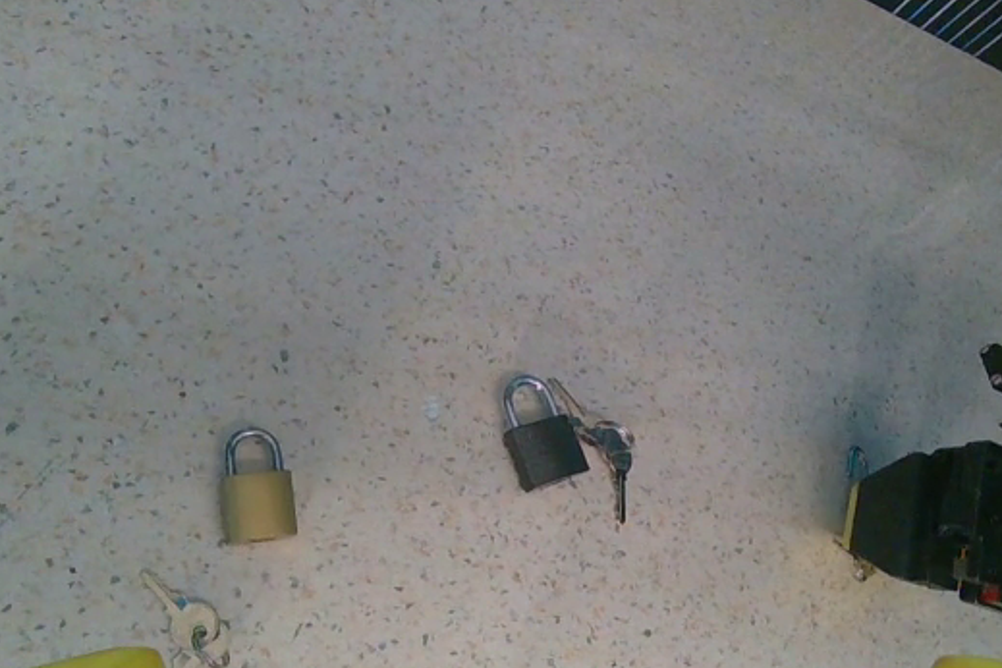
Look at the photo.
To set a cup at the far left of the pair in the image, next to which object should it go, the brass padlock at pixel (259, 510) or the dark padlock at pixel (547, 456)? the brass padlock
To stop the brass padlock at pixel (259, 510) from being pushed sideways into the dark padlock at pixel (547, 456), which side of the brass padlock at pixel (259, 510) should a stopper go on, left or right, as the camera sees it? right
